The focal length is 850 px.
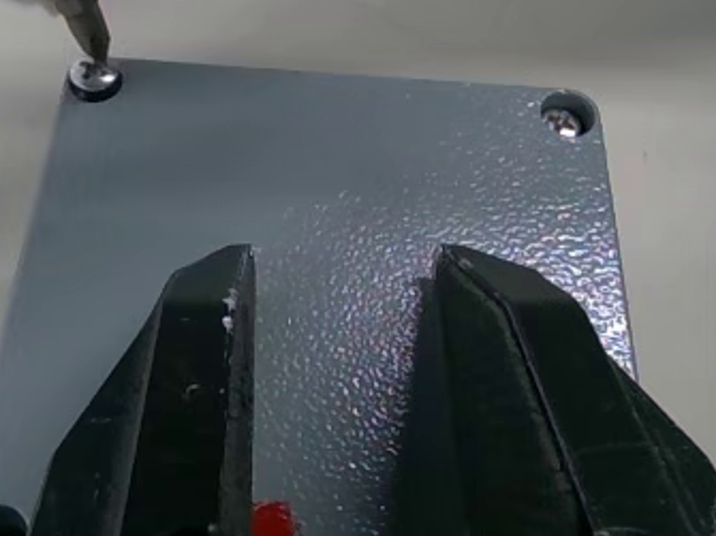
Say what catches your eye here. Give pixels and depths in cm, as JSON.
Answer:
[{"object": "screw", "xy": [92, 80], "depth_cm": 11.0}, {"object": "grey lid", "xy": [317, 154], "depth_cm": 11.2}]

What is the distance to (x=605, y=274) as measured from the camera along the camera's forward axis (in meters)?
0.109

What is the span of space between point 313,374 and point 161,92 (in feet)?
0.146

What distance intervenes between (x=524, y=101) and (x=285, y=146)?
0.115 ft

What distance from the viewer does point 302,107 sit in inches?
4.52

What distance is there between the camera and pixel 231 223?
0.346ft

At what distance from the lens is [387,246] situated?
0.107 m

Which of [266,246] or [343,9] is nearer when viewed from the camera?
[266,246]

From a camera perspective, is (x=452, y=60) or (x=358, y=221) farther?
(x=452, y=60)

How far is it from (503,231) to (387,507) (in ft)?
0.127

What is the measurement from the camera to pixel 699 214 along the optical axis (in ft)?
0.592

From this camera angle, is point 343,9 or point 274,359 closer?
point 274,359

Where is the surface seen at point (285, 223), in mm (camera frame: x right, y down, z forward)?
(-9, -6, 107)

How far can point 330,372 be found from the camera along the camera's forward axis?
0.098 meters

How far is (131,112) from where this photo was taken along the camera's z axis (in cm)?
11.0

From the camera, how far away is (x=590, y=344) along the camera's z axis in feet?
0.252

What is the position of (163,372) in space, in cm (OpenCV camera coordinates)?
(-1.6, 0.9, 7.0)

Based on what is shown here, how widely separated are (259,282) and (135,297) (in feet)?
0.049
